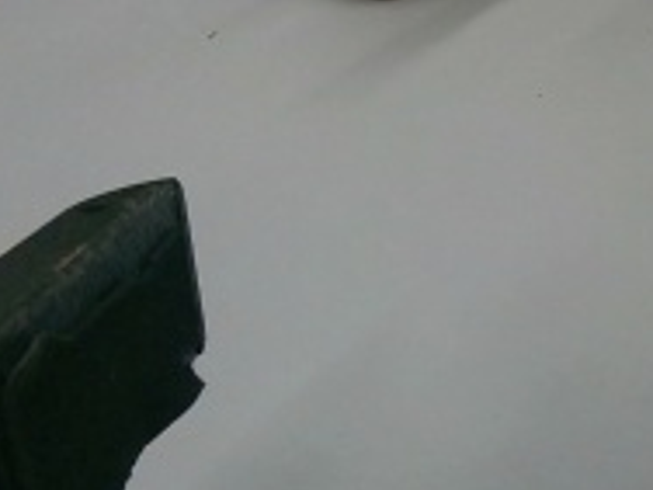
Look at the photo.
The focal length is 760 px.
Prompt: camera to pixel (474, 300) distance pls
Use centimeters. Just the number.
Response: 18.3

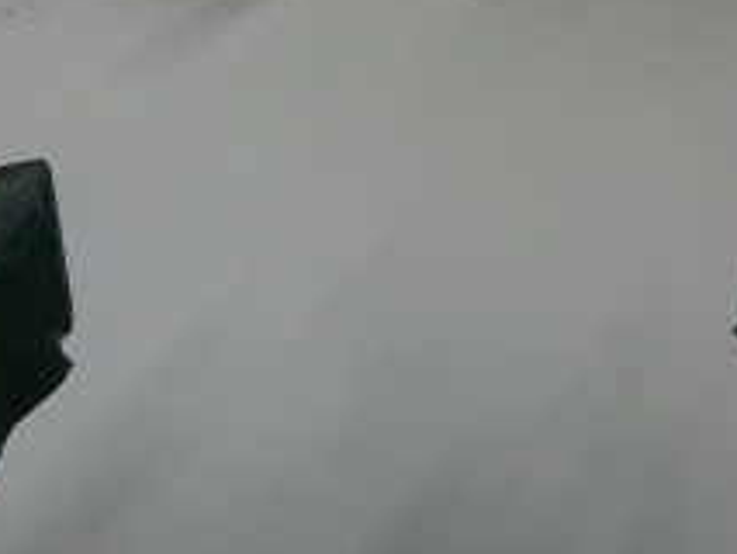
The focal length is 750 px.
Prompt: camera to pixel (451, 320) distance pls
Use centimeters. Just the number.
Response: 16.8

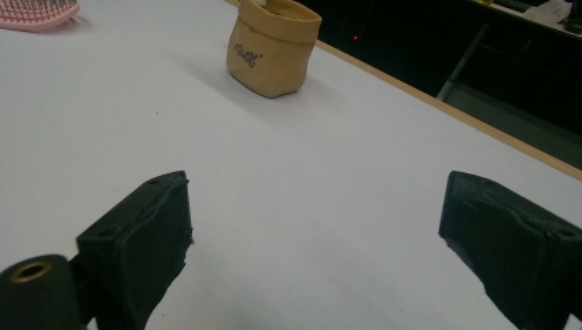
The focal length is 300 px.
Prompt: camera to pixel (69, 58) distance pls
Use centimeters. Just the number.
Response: 26.6

